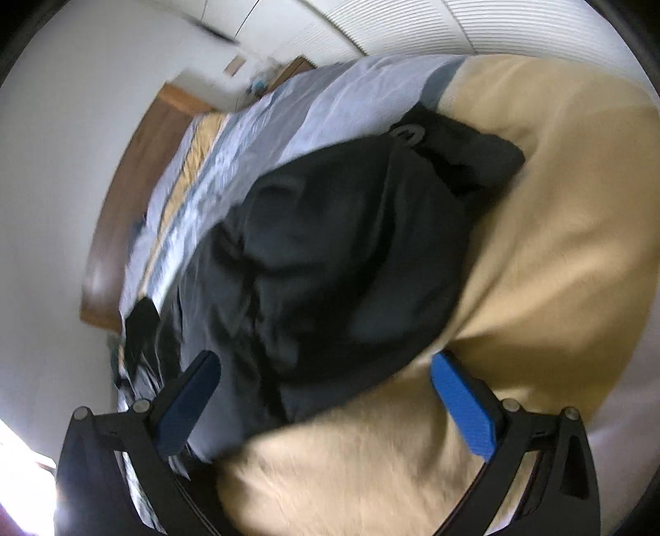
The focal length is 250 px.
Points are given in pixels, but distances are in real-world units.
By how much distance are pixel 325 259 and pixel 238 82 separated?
1.83m

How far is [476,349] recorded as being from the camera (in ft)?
0.27

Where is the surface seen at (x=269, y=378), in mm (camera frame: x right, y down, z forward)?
(-26, 46, 107)

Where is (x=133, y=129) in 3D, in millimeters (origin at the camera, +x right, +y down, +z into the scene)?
(-1201, -925, 1034)

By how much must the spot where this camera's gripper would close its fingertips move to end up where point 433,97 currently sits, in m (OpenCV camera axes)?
(0.077, -0.168, 0.009)

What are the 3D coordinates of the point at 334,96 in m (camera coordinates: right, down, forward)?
(0.009, -0.211, 0.242)

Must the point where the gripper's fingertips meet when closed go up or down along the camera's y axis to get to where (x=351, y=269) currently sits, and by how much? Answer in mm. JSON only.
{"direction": "up", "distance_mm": 40}

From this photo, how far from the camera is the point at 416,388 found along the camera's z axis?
0.296 feet

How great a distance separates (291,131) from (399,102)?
0.17 m

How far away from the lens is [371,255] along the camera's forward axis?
100 mm

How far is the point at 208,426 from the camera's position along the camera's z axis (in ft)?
0.41

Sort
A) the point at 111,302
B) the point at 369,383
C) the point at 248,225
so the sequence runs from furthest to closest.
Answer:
the point at 111,302 → the point at 248,225 → the point at 369,383

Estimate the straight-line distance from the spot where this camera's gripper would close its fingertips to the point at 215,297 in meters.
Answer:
0.07

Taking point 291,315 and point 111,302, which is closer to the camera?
point 291,315

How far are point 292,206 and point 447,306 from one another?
0.270 ft

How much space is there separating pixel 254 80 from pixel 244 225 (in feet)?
5.40

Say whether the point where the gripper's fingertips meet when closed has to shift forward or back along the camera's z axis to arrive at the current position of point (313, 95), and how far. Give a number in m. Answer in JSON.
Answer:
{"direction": "forward", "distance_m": 0.159}

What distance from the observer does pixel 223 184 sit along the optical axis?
420 millimetres

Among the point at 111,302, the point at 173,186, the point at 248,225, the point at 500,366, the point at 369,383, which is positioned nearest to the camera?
the point at 500,366

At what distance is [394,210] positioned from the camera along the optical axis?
3.87 inches

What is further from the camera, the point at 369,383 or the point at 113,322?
the point at 113,322

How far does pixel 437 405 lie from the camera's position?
81 mm

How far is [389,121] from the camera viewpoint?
164mm

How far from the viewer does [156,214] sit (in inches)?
44.78

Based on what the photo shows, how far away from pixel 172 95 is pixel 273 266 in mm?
1710

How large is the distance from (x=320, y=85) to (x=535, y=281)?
36.7 centimetres

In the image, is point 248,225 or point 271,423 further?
point 248,225
